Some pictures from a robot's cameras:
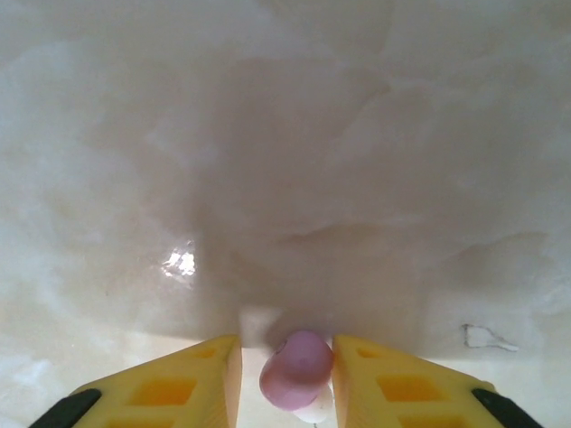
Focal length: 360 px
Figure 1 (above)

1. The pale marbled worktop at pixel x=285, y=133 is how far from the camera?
Approximately 7.5 cm
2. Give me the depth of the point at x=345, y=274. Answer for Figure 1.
Approximately 8.6 cm
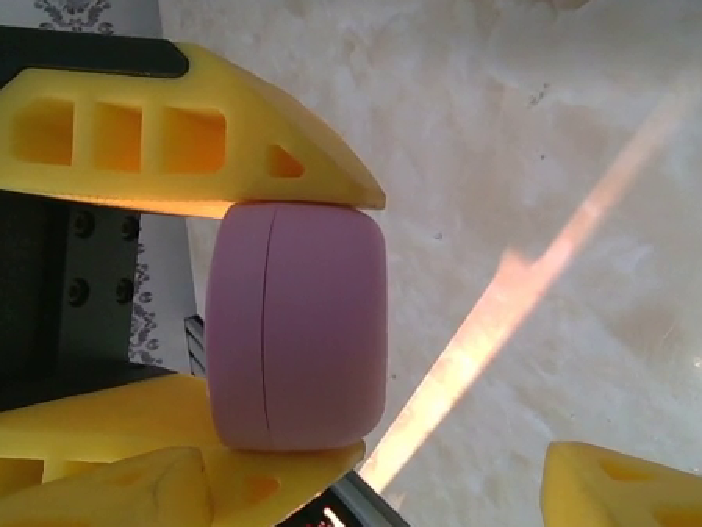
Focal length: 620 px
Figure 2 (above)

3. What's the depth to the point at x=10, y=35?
Approximately 9.5 cm
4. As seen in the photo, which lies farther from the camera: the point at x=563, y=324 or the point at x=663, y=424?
The point at x=563, y=324
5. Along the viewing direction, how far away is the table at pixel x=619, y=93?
Approximately 17.9 cm
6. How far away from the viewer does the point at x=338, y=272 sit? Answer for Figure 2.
Approximately 8.8 cm
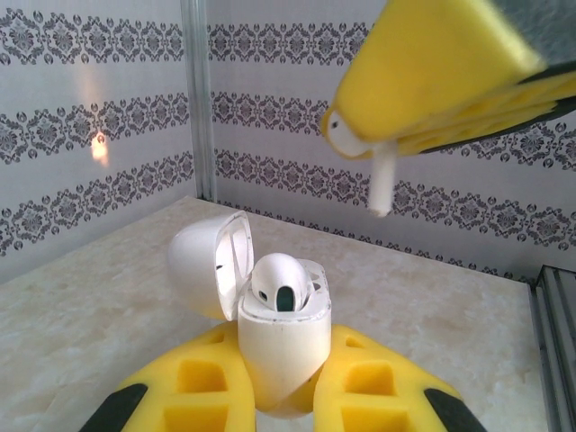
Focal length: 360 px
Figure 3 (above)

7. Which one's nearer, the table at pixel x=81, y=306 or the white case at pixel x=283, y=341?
The white case
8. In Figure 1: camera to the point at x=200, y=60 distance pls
Approximately 7.1 cm
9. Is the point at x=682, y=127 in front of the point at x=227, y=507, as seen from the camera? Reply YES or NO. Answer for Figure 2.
NO
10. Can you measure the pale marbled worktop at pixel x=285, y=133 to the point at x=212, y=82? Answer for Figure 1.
Approximately 1.8 cm
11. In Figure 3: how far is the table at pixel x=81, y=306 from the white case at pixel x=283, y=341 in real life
Approximately 51.3 cm
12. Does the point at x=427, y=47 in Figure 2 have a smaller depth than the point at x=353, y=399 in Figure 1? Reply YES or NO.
NO
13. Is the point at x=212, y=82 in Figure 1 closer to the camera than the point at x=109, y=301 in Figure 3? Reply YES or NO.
YES
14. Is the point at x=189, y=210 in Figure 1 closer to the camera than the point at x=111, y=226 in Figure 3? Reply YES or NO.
YES
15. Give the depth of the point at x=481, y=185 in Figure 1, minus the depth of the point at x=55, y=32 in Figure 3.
-45.9 cm
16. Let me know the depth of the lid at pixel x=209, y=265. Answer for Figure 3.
Approximately 6.8 cm
